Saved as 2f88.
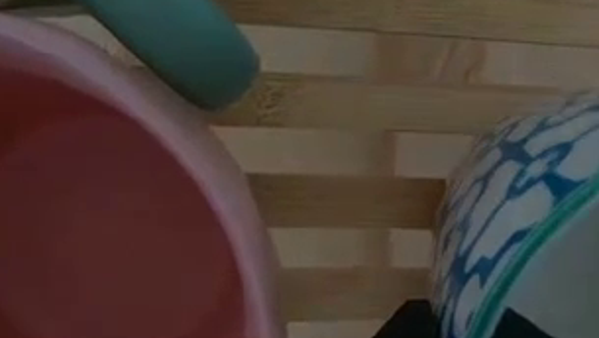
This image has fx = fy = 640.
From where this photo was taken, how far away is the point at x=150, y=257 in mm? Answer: 174
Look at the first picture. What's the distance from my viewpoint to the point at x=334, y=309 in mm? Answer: 181
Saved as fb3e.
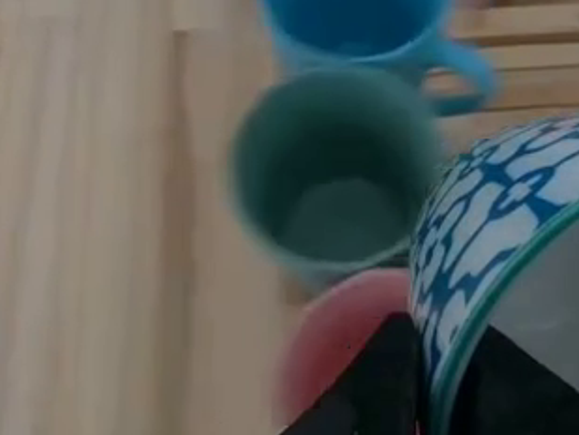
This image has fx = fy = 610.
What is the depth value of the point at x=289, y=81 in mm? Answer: 256
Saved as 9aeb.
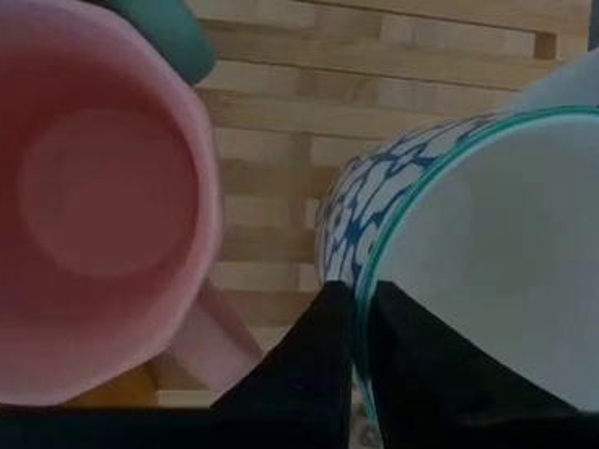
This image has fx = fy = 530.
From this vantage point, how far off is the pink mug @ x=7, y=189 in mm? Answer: 190
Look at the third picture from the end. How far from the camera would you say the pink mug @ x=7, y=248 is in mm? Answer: 172
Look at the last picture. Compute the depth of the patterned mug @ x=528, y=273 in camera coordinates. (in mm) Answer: 145
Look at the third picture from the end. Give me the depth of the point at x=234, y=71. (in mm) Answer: 103
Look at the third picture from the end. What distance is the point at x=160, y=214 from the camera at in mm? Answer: 173
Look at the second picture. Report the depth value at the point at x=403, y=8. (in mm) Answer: 309
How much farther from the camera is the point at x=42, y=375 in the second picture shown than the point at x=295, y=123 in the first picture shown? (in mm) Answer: 323
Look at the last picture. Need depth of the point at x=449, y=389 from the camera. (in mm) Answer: 63
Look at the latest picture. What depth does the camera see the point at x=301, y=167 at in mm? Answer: 219
